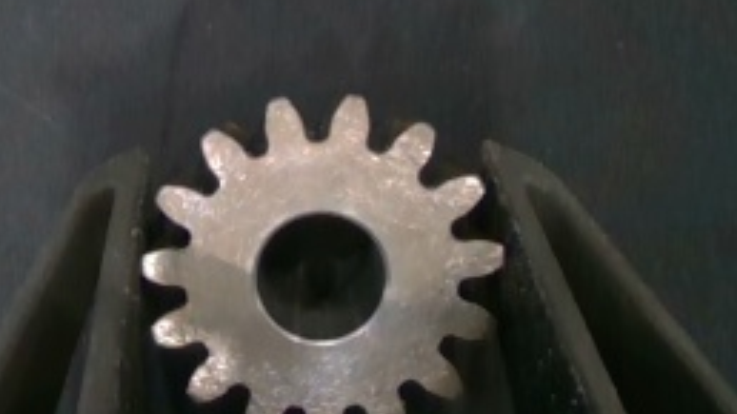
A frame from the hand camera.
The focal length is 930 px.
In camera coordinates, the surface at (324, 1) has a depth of 12 centimetres.
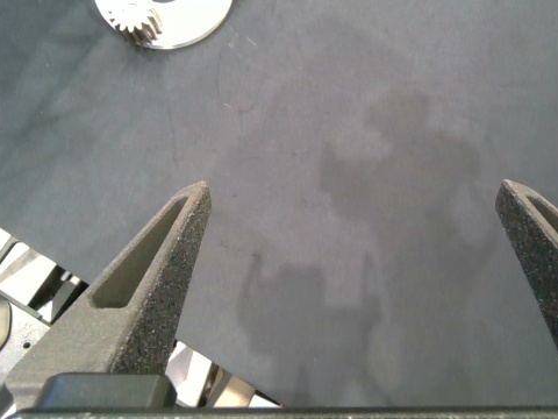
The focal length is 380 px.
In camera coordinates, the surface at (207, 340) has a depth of 35 centimetres.
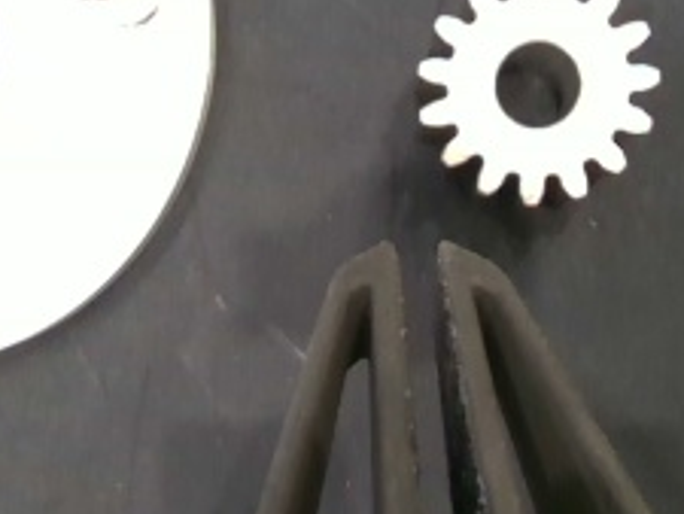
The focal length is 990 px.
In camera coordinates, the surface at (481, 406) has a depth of 9 centimetres.
